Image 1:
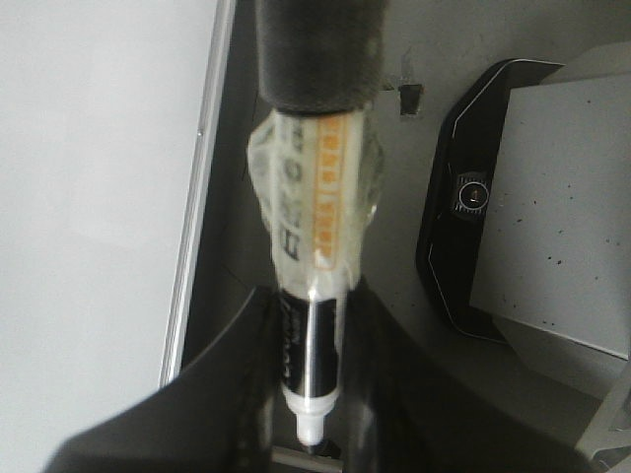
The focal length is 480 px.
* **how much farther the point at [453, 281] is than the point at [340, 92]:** 827 mm
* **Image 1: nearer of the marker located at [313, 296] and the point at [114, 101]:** the marker located at [313, 296]
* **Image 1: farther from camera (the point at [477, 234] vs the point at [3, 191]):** the point at [477, 234]
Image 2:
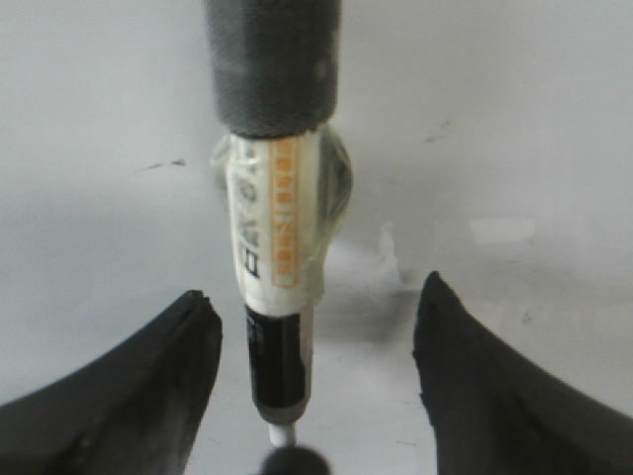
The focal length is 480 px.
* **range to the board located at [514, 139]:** 108 mm
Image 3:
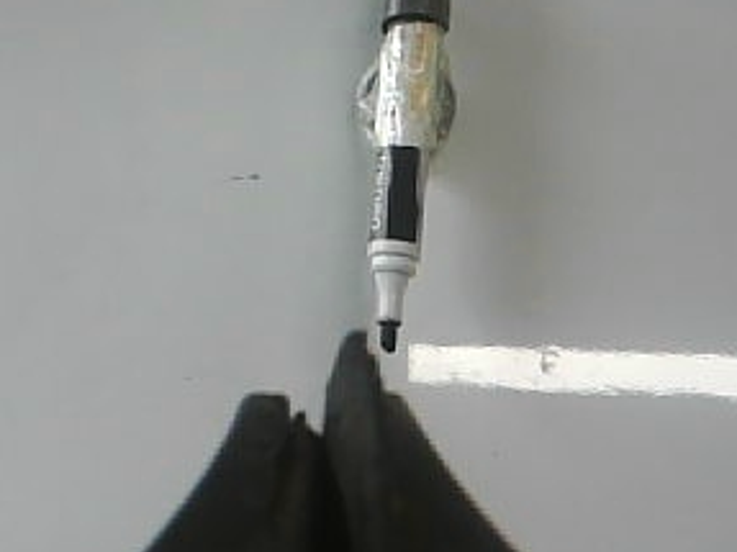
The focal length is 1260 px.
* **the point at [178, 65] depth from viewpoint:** 389 mm
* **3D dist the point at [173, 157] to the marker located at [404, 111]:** 75 mm
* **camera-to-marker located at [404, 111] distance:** 362 mm
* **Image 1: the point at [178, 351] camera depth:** 413 mm
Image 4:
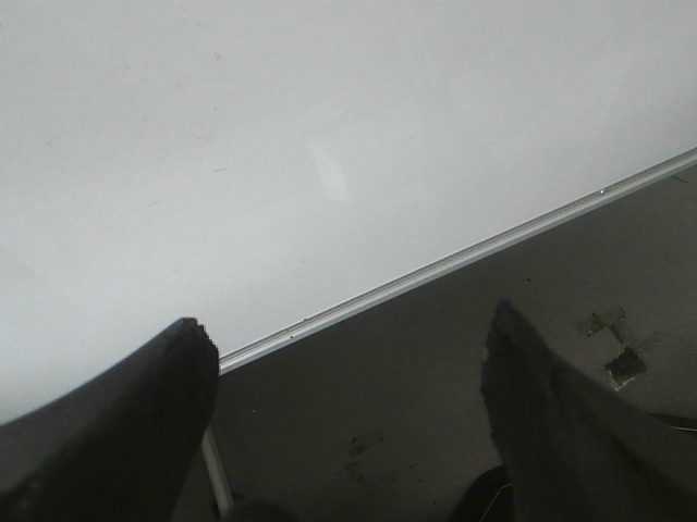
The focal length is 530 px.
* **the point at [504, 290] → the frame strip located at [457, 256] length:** 726 mm
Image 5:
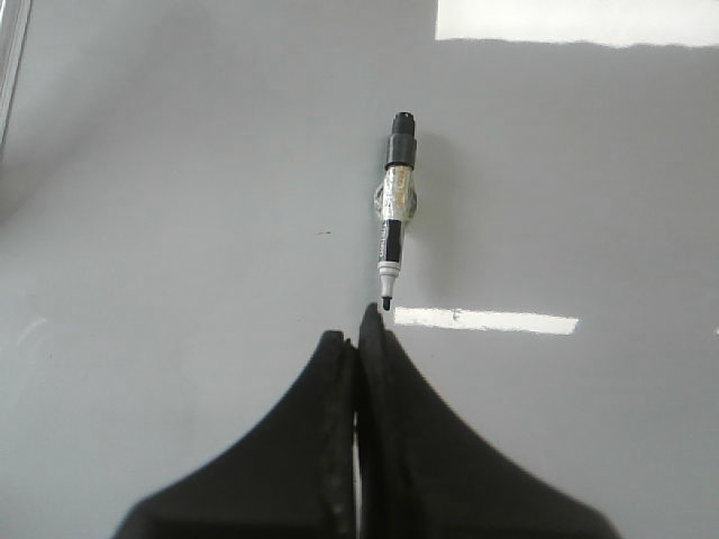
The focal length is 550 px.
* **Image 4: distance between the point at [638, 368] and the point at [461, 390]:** 340 mm
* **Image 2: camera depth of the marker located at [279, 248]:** 91 mm
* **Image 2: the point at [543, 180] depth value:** 114 mm
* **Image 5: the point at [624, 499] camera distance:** 347 mm
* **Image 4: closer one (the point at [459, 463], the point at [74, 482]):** the point at [74, 482]
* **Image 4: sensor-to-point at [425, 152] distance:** 367 mm
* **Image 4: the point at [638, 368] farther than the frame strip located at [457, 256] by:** 599 mm
